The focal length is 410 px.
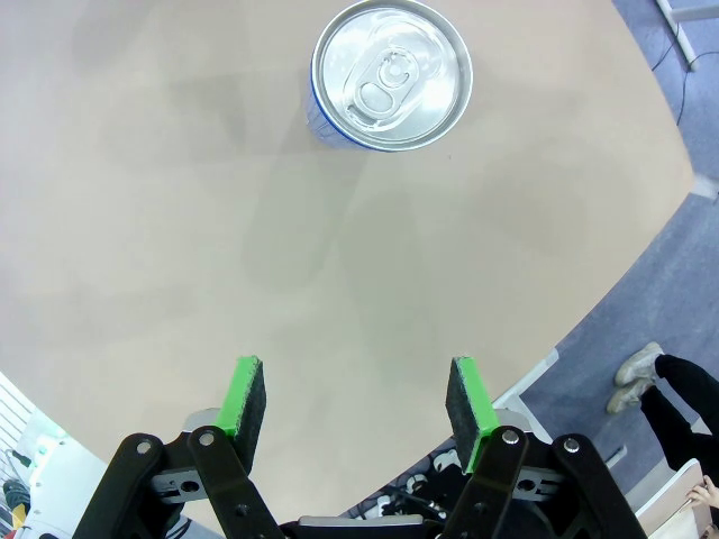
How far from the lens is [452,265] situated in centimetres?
28.2

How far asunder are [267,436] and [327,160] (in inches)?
8.53

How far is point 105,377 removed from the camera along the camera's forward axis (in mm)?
267

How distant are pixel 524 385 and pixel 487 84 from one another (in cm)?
133.7

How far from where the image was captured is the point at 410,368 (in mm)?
303

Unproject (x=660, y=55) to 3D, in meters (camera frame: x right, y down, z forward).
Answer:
(1.164, -0.869, 1.097)

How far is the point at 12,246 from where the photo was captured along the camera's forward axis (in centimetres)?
22.4

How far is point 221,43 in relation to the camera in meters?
0.212

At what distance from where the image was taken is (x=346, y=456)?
322 millimetres

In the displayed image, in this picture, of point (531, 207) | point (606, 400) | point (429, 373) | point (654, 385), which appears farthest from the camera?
point (606, 400)

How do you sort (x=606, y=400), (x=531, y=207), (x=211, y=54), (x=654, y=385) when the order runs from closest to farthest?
(x=211, y=54) < (x=531, y=207) < (x=654, y=385) < (x=606, y=400)

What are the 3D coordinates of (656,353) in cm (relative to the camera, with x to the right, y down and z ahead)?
(125.5, 32.0, 138.5)

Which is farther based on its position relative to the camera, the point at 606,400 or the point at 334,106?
the point at 606,400

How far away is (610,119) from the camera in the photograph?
265mm

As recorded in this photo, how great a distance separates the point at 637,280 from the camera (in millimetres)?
1367

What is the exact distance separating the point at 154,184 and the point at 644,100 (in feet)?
1.272

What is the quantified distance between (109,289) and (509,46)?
32.8cm

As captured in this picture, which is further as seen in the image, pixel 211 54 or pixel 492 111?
pixel 492 111

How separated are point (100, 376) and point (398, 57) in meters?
0.303

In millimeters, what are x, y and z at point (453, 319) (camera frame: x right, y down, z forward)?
(68, 31, 295)

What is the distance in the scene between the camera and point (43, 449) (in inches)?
15.66

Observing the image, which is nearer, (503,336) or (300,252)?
(300,252)

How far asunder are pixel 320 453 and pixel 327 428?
1.09 inches
